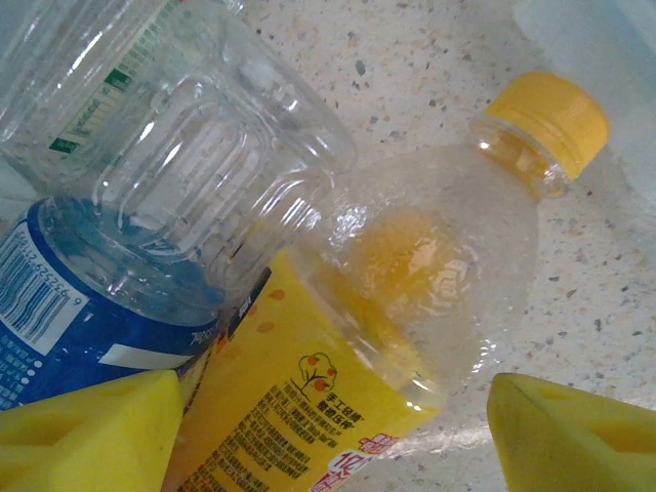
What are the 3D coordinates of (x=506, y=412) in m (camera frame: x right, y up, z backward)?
(0.038, -0.036, -0.084)

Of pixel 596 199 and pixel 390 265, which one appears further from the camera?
pixel 596 199

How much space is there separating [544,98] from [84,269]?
0.120m

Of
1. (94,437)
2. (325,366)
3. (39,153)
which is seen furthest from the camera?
(39,153)

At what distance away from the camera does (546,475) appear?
0.069 metres

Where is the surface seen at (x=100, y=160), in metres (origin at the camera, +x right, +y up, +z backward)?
(-0.072, 0.027, -0.125)

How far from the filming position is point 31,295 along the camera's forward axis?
94 millimetres

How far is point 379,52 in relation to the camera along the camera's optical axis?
0.470 feet

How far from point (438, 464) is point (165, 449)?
102 millimetres

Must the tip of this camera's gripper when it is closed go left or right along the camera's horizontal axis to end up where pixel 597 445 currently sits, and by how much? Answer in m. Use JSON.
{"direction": "right", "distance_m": 0.040}

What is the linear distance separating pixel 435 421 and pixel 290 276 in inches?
3.53

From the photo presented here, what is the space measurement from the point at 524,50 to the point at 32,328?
0.170m

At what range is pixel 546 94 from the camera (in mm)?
97

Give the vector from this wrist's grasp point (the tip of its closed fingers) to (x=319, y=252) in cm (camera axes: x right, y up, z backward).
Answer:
(-0.3, 3.2, -0.5)

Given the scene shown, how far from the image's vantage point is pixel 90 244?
4.09 inches

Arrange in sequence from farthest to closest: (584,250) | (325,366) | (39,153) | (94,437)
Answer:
(584,250)
(39,153)
(325,366)
(94,437)

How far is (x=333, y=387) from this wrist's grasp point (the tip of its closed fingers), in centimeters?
0.8

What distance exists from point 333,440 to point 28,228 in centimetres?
9.1

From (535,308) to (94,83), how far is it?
0.158 m

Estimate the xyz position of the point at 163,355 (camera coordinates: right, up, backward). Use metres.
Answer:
(-0.045, -0.030, -0.109)

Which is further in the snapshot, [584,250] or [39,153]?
[584,250]

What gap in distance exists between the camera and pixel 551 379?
0.458ft

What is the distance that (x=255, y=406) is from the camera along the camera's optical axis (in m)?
0.091

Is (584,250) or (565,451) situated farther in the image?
(584,250)

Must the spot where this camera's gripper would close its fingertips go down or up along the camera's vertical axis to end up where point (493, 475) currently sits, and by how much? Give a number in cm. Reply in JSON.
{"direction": "down", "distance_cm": 4.9}

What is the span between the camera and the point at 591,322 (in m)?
0.137

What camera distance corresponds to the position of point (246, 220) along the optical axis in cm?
15.0
